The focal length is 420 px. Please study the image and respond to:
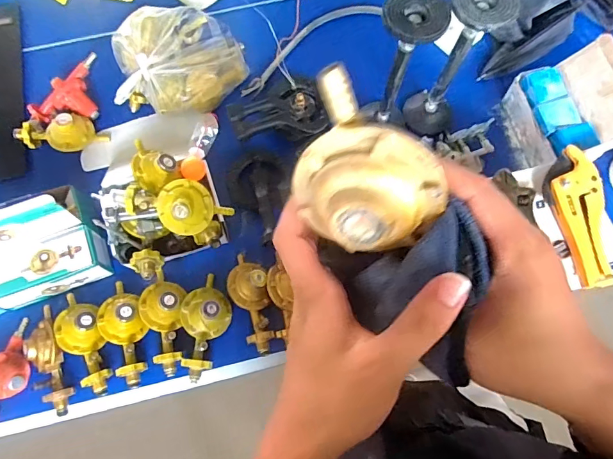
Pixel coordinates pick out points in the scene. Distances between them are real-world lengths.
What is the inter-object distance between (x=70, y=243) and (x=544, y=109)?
849 mm

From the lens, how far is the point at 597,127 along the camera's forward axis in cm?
77.5

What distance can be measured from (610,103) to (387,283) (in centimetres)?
75.2

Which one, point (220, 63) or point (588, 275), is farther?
point (220, 63)

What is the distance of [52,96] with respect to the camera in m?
0.84

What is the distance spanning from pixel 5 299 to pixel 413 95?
2.716 feet

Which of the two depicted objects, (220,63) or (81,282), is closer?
(81,282)

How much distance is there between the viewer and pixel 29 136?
2.662 ft

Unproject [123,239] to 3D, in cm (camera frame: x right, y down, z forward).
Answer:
(-29.3, 1.7, 66.5)

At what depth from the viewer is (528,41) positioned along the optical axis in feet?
3.02

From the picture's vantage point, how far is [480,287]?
0.23m

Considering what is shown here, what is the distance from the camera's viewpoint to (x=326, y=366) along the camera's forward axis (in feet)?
0.75

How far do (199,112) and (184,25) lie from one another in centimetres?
16.6

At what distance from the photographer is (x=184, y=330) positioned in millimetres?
672

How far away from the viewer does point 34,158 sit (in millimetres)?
824

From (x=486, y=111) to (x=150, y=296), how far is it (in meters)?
0.75

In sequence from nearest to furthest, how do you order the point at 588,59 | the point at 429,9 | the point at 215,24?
the point at 429,9 → the point at 588,59 → the point at 215,24

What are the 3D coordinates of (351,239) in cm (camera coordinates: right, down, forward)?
(2.4, 0.6, 22.8)

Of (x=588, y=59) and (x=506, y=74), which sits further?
(x=506, y=74)

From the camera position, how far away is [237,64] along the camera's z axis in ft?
2.91

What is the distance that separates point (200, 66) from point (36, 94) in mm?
345

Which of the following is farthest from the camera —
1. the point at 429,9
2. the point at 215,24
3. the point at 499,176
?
the point at 215,24

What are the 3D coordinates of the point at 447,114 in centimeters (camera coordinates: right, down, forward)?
(28.2, -23.0, 87.4)
